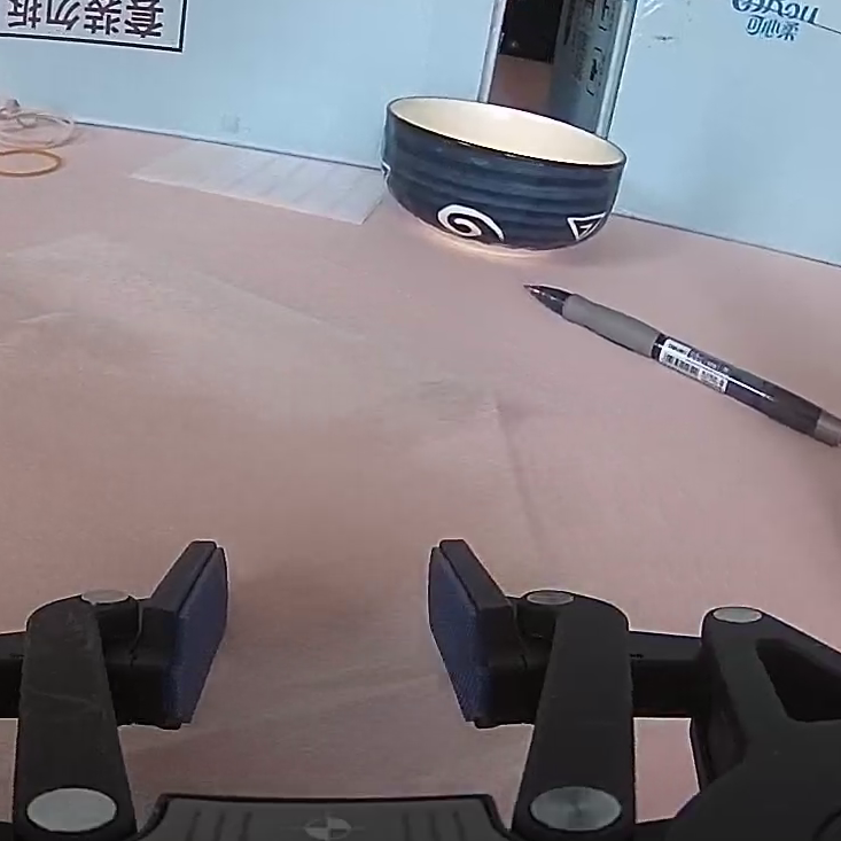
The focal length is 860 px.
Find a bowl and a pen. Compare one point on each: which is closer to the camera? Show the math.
Bowl: pixel (503, 176), depth ≈ 34.3 cm
Pen: pixel (692, 367), depth ≈ 29.2 cm
Comparison: 29.2 < 34.3
Closer to the camera: pen
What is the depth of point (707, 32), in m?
0.42
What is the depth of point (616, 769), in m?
0.06
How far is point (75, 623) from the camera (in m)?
0.09
